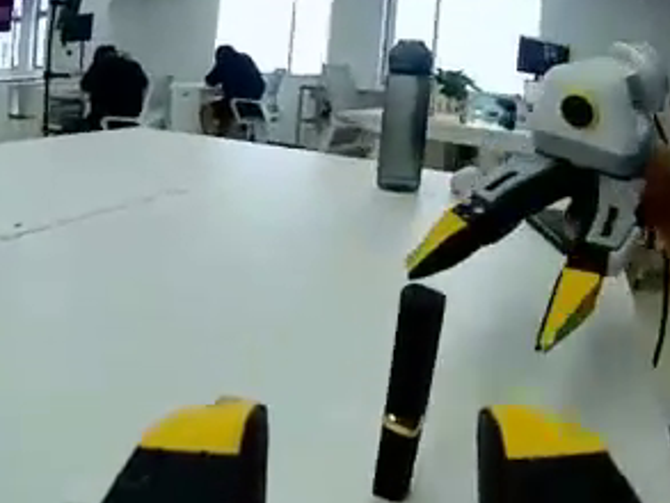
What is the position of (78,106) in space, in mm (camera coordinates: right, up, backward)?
(-2177, 1131, -3511)

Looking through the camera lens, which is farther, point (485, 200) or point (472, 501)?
point (485, 200)

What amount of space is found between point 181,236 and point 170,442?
1.362ft

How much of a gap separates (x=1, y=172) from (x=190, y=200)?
0.389 meters

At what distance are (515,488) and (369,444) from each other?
161mm

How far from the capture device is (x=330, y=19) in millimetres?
4674

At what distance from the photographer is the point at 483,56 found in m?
4.134

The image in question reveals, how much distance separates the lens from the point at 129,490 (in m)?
0.076

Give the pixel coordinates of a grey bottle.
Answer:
(405, 122)

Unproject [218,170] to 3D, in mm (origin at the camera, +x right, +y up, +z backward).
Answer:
(-201, 135, -802)

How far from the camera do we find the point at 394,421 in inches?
6.81

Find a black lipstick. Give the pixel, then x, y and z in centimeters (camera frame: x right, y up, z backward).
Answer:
(408, 392), at (2.5, -5.1, -16.7)

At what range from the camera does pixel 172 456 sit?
8.7cm

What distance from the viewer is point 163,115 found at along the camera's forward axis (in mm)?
3459

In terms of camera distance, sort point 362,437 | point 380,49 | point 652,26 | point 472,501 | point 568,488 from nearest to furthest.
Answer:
point 568,488 → point 472,501 → point 362,437 → point 652,26 → point 380,49

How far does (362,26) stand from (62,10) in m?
2.945

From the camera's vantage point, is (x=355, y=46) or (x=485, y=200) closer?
(x=485, y=200)

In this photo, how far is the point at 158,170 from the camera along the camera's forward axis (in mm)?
768

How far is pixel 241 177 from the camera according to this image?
2.478 feet
